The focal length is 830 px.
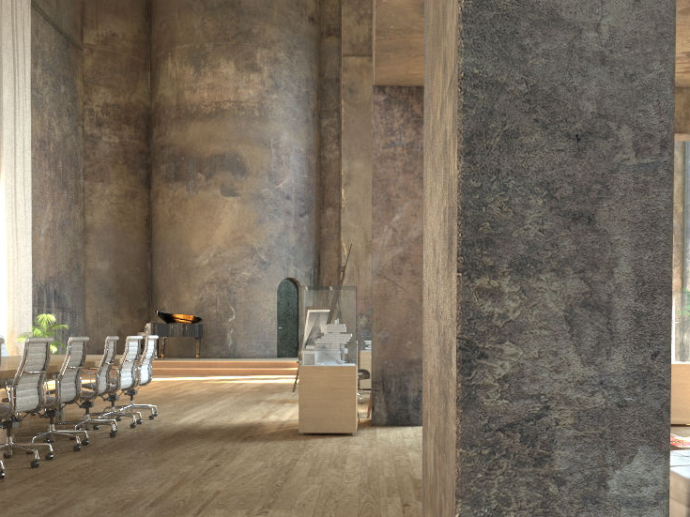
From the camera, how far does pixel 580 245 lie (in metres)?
1.70

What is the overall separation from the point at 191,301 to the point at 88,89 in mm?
6525

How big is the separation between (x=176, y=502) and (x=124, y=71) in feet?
69.8

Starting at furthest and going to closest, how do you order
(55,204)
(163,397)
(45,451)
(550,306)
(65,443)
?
(55,204), (163,397), (65,443), (45,451), (550,306)

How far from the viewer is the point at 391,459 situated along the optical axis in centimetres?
679

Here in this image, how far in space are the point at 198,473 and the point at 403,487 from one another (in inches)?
63.8

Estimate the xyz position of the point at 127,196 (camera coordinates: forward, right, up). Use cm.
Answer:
(2428, -624, 174)

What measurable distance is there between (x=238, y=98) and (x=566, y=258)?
22410 mm

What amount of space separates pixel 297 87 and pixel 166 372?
9089 millimetres

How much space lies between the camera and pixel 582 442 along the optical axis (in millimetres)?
1662

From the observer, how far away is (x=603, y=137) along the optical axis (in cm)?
172

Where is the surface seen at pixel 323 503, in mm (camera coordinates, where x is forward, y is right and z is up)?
(5018, -137, -1524)

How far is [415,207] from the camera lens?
9.47 meters

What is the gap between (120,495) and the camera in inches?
208

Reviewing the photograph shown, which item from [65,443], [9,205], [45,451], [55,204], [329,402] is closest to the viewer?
[45,451]

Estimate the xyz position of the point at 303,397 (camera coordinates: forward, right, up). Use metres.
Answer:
(8.40, -0.43, -1.43)

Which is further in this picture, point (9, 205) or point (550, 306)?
point (9, 205)

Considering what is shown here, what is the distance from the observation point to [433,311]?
92.2 inches

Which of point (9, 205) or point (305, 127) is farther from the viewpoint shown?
point (305, 127)

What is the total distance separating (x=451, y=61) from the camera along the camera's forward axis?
6.24 ft

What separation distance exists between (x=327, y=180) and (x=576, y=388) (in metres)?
23.6

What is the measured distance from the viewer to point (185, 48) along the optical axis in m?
23.8

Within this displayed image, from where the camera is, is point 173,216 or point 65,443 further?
point 173,216
